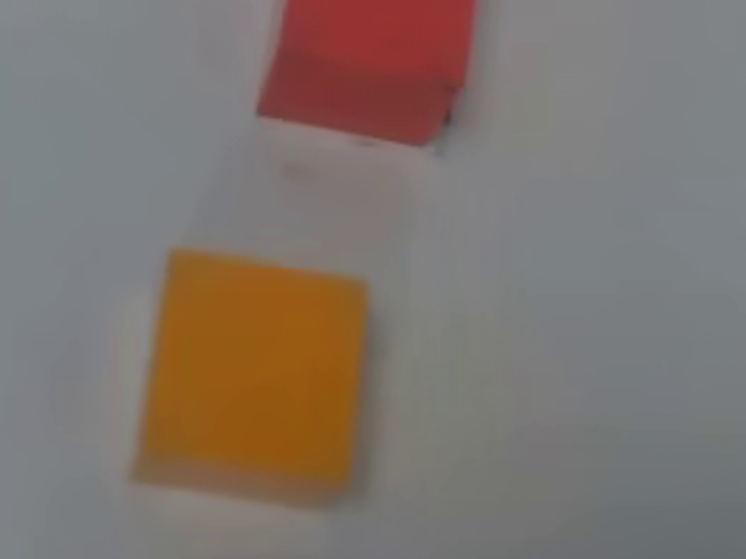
### Suppose wrapping paper unrolled sideways across the frame reached the red block at x=377, y=26 first and the small orange matte cube at x=258, y=343 second. Which edge, left or right, did it start at?
Right

### If the picture were rotated 270 degrees clockwise, would the small orange matte cube at x=258, y=343 appear above or below the red block at x=377, y=26?
Below

